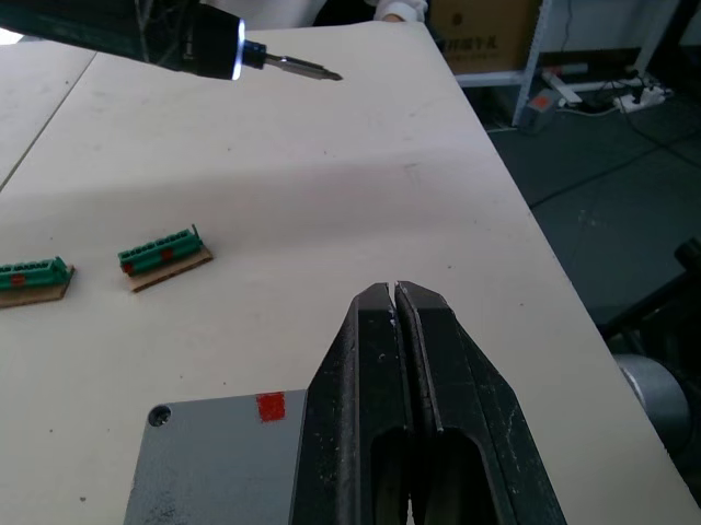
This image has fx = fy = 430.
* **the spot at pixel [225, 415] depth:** 14.9 cm.
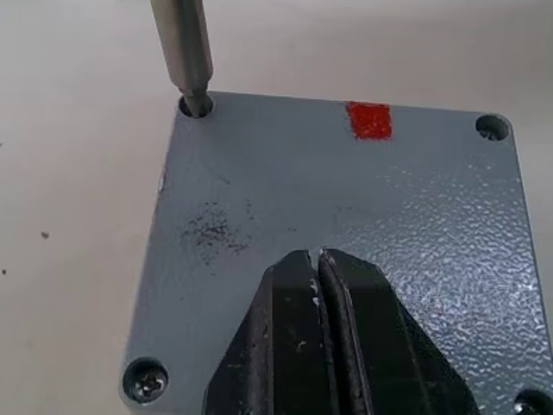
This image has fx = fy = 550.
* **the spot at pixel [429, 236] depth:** 11.0 cm.
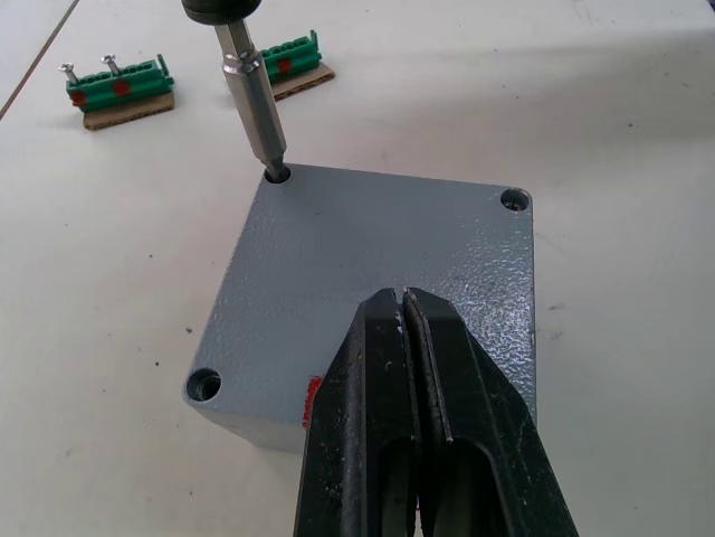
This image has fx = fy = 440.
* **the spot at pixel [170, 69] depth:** 24.5 cm.
